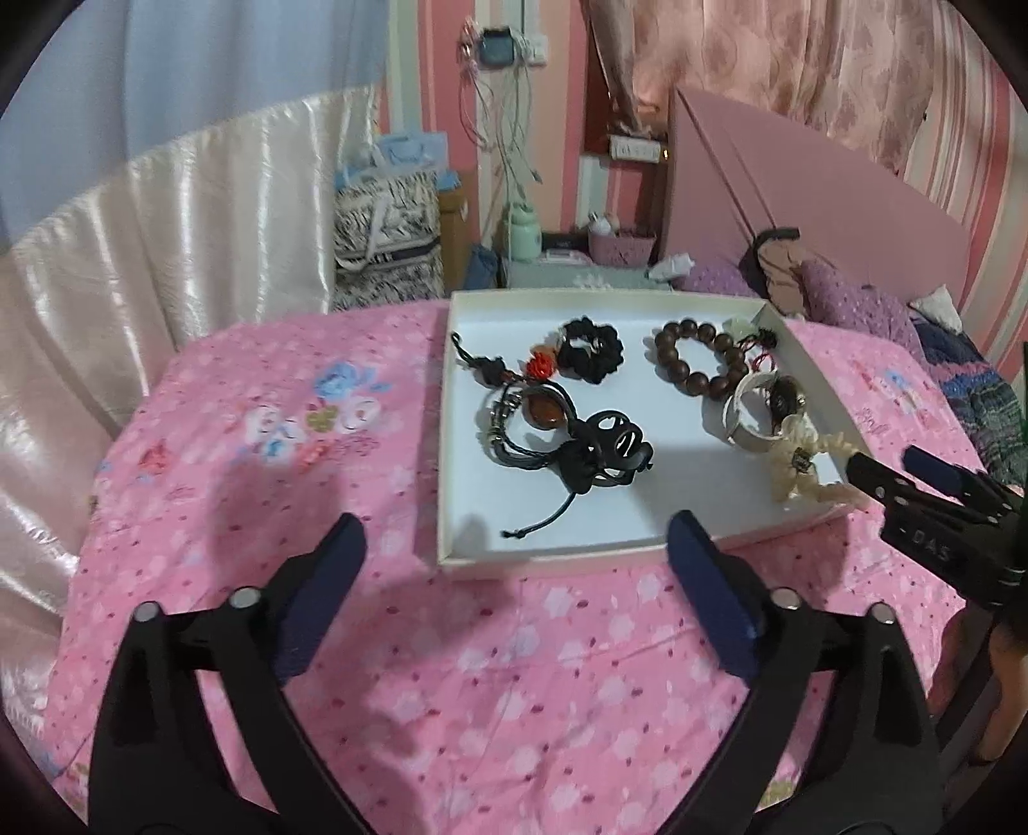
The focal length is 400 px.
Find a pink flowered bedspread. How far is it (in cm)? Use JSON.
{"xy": [290, 450], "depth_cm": 24.7}
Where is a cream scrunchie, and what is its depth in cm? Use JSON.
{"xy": [804, 463], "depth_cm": 22.5}
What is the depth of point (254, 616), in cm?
5.8
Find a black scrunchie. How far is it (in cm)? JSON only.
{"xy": [588, 351], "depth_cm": 32.8}
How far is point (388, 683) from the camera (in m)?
0.163
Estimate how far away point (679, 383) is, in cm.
30.7
